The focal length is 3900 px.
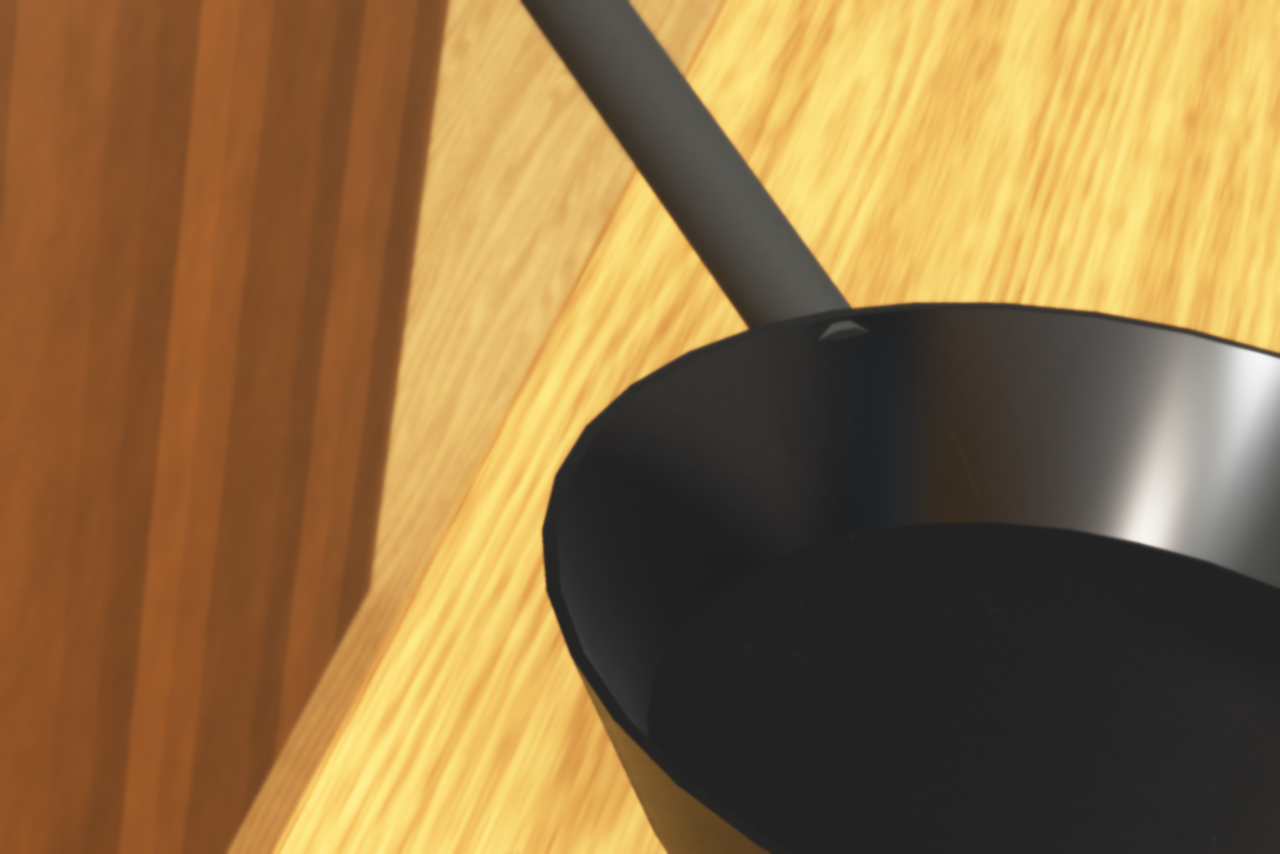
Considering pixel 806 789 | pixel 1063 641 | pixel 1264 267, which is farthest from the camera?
pixel 1264 267

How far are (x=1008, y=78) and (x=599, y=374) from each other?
217mm

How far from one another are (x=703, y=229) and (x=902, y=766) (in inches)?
6.00

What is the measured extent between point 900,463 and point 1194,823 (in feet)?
0.389

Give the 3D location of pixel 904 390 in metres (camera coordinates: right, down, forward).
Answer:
(0.058, -0.008, 0.861)

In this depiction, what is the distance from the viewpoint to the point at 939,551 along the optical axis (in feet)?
2.807

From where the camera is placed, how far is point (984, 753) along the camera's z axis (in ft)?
2.602

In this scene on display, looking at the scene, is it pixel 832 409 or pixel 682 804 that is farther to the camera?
pixel 832 409

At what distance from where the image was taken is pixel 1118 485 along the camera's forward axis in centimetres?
87.1

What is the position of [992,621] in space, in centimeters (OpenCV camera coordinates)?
(7.5, 4.2, 83.5)

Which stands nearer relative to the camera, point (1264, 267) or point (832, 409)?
point (832, 409)

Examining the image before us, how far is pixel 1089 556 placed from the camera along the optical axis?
86.3 centimetres

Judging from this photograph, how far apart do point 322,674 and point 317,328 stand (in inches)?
12.80

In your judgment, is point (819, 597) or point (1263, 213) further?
point (1263, 213)

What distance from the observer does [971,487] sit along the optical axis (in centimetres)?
86.7

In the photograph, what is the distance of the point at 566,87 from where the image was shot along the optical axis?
303.0 cm

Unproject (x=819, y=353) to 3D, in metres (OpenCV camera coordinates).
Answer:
(0.039, -0.016, 0.851)

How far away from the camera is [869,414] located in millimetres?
858

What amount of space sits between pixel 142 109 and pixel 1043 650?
856mm

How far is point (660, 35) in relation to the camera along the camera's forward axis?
10.279 ft

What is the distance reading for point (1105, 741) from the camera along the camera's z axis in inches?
31.62

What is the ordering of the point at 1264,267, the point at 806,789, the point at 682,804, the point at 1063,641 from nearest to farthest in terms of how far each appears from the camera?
the point at 682,804
the point at 806,789
the point at 1063,641
the point at 1264,267

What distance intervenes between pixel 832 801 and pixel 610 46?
0.725 ft
